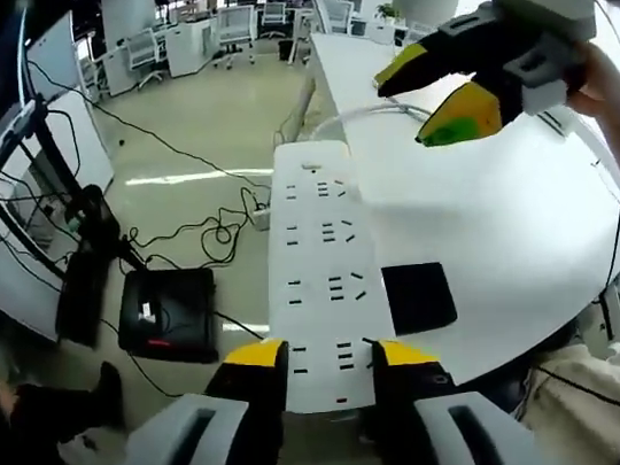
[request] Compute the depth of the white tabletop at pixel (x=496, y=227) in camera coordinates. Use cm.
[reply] 19.9 centimetres
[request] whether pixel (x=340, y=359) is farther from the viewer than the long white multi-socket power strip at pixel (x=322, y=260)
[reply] No
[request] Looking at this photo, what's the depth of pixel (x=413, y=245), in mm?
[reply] 180 millimetres
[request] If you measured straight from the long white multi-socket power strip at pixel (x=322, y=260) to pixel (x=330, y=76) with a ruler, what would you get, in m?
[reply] 0.403 metres
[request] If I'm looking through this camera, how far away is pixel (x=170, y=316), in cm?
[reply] 76.1 centimetres
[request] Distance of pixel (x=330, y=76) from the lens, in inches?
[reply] 15.6 inches
